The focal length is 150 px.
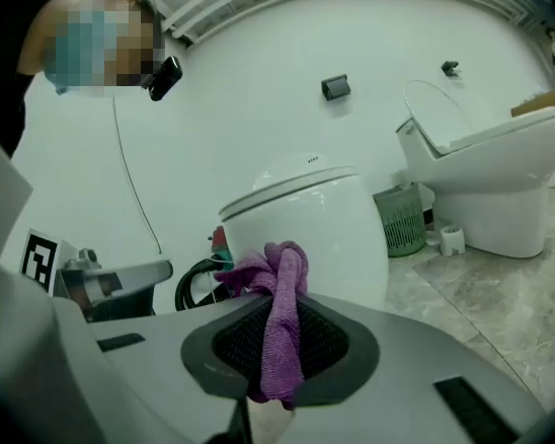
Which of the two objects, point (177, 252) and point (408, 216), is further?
point (177, 252)

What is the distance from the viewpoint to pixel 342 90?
73.8 cm

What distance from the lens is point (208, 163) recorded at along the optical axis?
1175mm

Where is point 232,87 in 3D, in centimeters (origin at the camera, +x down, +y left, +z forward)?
(-112.3, 39.0, 100.7)

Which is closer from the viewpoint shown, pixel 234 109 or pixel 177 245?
pixel 177 245

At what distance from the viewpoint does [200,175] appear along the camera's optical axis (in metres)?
1.06

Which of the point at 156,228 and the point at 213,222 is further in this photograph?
the point at 213,222

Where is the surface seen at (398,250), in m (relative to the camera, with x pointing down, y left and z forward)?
(0.145, -0.580, 0.618)

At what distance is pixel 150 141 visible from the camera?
0.69 m

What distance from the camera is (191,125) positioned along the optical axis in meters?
1.07

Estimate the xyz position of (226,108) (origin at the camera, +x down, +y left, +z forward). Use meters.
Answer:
(-0.925, 0.429, 1.053)

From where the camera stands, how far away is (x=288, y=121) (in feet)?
3.12

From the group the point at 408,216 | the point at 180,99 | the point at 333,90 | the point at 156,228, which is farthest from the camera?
the point at 180,99

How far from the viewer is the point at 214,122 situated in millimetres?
1099

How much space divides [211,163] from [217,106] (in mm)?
506

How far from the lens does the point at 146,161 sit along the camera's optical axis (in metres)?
0.66

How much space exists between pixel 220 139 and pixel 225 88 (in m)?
0.48

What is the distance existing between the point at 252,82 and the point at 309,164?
3.191 ft

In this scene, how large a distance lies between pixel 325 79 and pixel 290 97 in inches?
11.11

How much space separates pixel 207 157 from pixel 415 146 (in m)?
1.42

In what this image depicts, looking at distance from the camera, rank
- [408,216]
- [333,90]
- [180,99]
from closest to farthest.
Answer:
[408,216] → [333,90] → [180,99]

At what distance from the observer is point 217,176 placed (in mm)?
1171

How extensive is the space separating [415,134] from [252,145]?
1.00 metres
